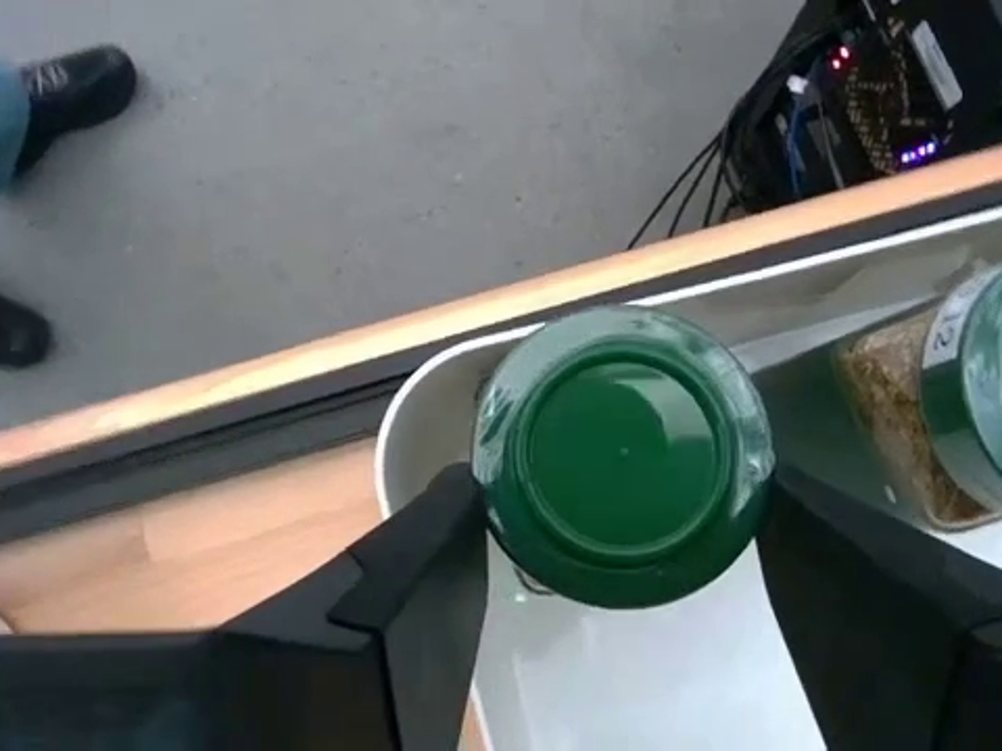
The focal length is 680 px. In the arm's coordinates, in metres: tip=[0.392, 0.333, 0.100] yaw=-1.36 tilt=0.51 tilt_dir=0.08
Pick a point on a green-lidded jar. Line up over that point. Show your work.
Green-lidded jar: pixel (621, 459)
Spot straight below the gripper: (612, 500)
Offset right in the picture ~ -0.001 m
Offset up in the picture ~ 0.006 m
Picture right, in the arm's axes = (cos(yaw), sin(yaw)) = (cos(-1.36), sin(-1.36)) = (0.209, -0.978)
Picture up, in the arm's axes = (-sin(yaw), cos(yaw)) = (0.978, 0.209)
Move = offset right * picture right + offset up * picture up = -0.001 * (0.209, -0.978) + 0.006 * (0.978, 0.209) = (0.006, 0.002) m
New position = tip + move = (0.392, 0.333) + (0.006, 0.002) = (0.398, 0.335) m
Length of the move = sqrt(0.006**2 + 0.002**2) = 0.006 m
Lined up before moving (within 0.02 m)? 0.006 < 0.02, so yes
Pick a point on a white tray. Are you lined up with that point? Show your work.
White tray: pixel (666, 676)
Spot straight below the gripper: (612, 500)
Offset right in the picture ~ 0.031 m
Offset up in the picture ~ -0.053 m
Picture right, in the arm's axes = (cos(yaw), sin(yaw)) = (cos(-1.36), sin(-1.36)) = (0.209, -0.978)
Picture up, in the arm's axes = (-sin(yaw), cos(yaw)) = (0.978, 0.209)
Move = offset right * picture right + offset up * picture up = 0.031 * (0.209, -0.978) + (-0.053) * (0.978, 0.209) = (-0.045, -0.041) m
New position = tip + move = (0.392, 0.333) + (-0.045, -0.041) = (0.347, 0.292) m
Length of the move = sqrt((-0.045)**2 + (-0.041)**2) = 0.061 m
Lined up (within 0.02 m)? 0.061 >= 0.02, so no
